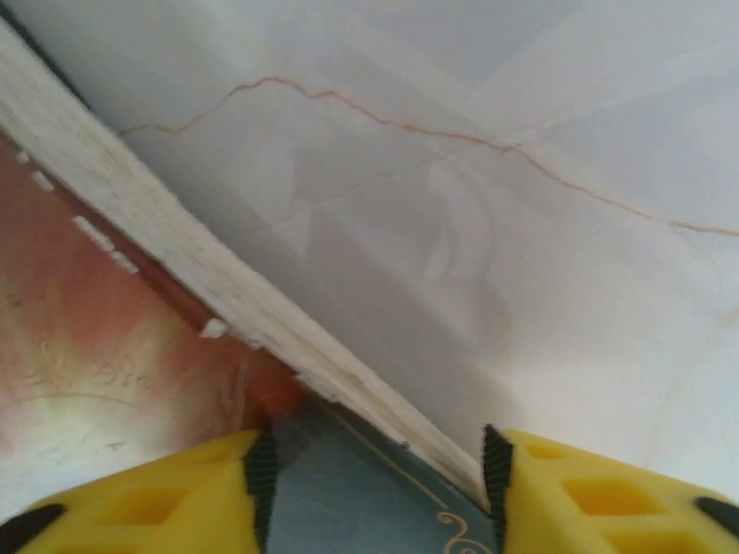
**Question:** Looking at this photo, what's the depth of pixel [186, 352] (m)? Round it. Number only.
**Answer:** 0.10

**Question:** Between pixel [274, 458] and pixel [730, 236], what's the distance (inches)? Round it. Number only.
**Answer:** 4

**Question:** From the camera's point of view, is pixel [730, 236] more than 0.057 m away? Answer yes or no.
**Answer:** Yes.

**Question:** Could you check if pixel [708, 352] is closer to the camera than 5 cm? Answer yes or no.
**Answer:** No.

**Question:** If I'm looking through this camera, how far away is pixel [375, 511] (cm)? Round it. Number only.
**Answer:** 10

